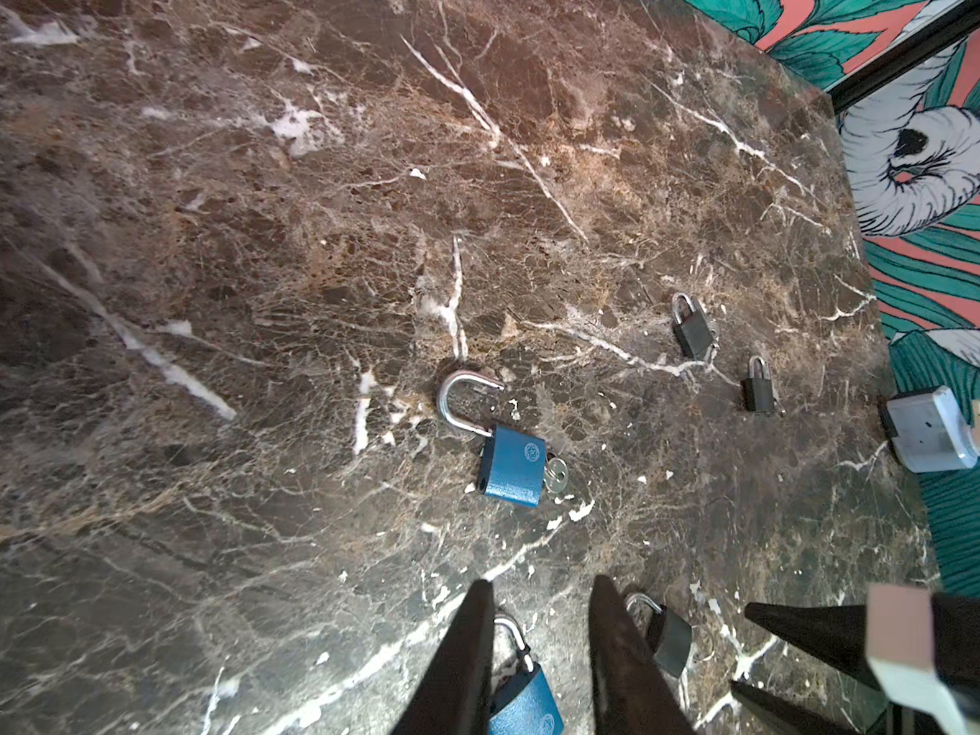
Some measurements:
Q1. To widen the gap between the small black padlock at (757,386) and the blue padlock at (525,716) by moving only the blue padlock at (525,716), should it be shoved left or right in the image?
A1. Left

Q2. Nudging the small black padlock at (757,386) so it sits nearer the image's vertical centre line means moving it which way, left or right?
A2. Left

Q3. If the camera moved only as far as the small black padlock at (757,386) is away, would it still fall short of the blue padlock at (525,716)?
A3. No

